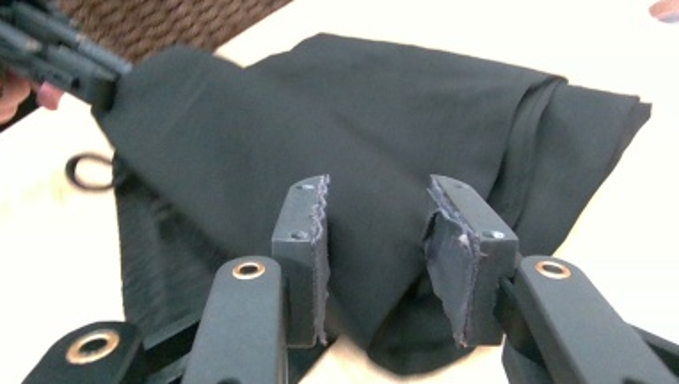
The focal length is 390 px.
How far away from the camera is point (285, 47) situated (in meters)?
0.400

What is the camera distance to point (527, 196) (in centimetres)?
19.1

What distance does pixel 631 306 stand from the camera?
15.5 centimetres

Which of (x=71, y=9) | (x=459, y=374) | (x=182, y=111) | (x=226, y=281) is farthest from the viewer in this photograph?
(x=71, y=9)

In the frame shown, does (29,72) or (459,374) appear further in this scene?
(29,72)

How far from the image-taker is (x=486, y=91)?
0.217 metres

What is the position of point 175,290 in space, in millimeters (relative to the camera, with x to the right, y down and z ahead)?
(-92, 55, 217)

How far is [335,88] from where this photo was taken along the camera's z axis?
10.69 inches

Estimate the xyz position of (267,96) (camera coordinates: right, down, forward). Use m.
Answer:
(-0.040, -0.053, 0.215)

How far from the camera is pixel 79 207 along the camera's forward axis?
333 millimetres

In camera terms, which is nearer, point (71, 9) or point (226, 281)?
point (226, 281)

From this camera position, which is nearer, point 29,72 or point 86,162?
point 29,72

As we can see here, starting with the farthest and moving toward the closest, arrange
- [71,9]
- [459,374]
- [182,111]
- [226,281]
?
[71,9]
[182,111]
[459,374]
[226,281]

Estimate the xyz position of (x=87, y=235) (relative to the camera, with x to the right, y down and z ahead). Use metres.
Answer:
(-0.198, 0.034, 0.305)

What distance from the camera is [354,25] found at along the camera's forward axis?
383 millimetres

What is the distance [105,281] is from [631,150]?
33.0 centimetres

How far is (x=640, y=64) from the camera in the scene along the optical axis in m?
0.234

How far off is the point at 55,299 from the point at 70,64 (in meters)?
0.159

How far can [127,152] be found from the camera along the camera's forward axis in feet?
0.749

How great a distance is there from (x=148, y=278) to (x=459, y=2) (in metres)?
0.338

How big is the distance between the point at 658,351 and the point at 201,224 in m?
0.183

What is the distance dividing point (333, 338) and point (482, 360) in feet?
0.220

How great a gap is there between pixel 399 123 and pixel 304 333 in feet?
0.569
